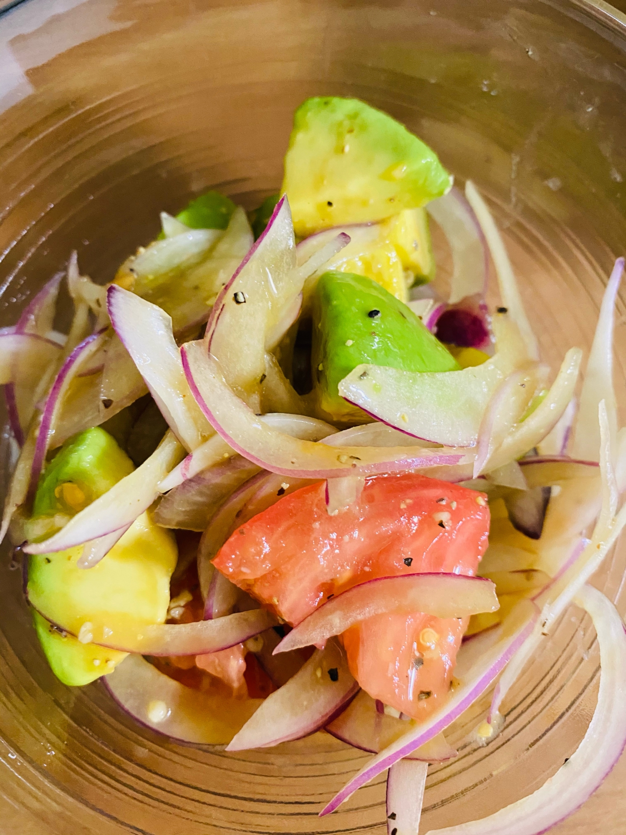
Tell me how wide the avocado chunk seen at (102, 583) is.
0.9 inches
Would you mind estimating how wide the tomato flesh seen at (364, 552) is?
1.2 inches
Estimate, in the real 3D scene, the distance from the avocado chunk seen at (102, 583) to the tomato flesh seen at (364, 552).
1.6 inches
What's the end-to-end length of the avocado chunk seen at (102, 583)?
1.5 inches
